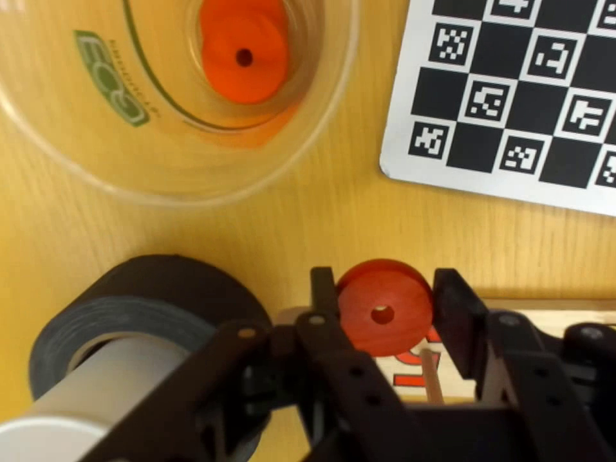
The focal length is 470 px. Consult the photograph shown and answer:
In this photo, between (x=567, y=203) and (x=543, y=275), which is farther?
(x=543, y=275)

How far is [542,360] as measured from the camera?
0.334ft

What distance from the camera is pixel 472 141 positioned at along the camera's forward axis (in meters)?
0.21

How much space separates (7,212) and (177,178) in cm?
10.1

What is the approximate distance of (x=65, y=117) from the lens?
0.766 ft

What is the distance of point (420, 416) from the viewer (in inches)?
3.66

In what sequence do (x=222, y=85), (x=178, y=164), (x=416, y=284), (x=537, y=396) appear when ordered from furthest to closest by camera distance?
(x=178, y=164) → (x=222, y=85) → (x=416, y=284) → (x=537, y=396)

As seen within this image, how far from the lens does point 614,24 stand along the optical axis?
184 mm

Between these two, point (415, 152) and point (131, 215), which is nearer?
point (415, 152)

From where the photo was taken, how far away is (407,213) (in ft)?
0.76

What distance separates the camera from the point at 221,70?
19.7cm

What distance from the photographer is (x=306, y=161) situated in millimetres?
228

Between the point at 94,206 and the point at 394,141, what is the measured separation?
15.9cm

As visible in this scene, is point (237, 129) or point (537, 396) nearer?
point (537, 396)

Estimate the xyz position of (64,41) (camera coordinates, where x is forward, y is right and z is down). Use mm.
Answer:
(220, -114, -89)

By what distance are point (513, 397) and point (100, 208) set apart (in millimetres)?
222

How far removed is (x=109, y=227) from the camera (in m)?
0.25

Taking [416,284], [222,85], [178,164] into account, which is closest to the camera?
[416,284]

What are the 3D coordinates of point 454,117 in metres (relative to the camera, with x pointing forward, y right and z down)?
(0.206, 0.063, -0.049)

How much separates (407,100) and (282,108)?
0.06 metres

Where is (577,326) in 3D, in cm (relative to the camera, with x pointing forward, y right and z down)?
(12.4, 7.0, 2.5)

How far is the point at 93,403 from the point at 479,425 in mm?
138

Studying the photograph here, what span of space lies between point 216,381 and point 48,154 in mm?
196
